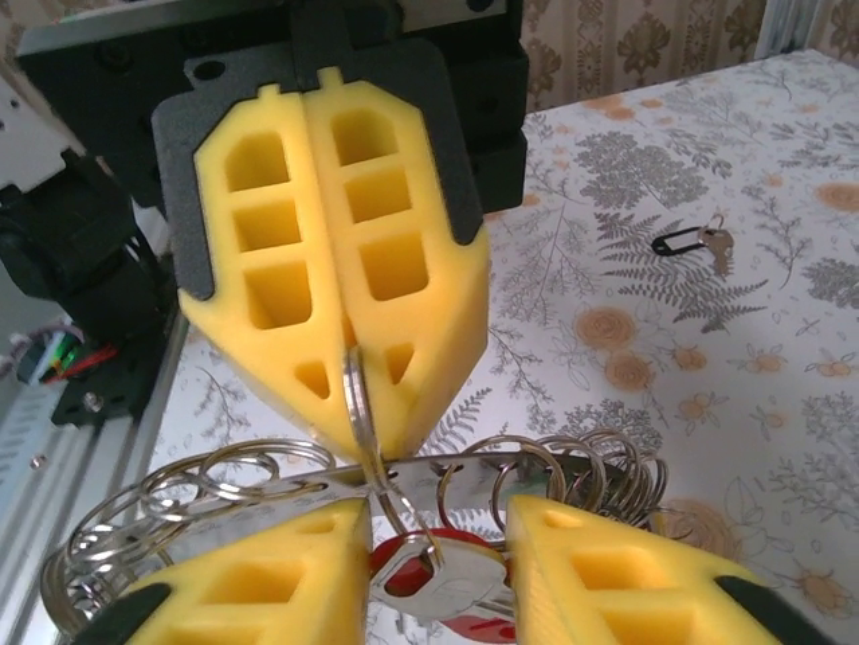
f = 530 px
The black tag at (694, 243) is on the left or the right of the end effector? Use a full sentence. To line up with the black tag at (694, 243), the gripper must shift right.
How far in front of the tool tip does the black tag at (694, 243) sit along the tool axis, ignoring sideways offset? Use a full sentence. Along the tool axis, the black tag at (694, 243) sits beyond the tool tip by 32.1 cm.
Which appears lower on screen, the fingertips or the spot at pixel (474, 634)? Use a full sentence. The spot at pixel (474, 634) is lower in the photo.
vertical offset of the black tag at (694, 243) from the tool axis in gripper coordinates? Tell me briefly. Move 4.4 cm down.
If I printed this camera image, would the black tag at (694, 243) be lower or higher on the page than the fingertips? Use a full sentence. The black tag at (694, 243) is higher in the camera image.
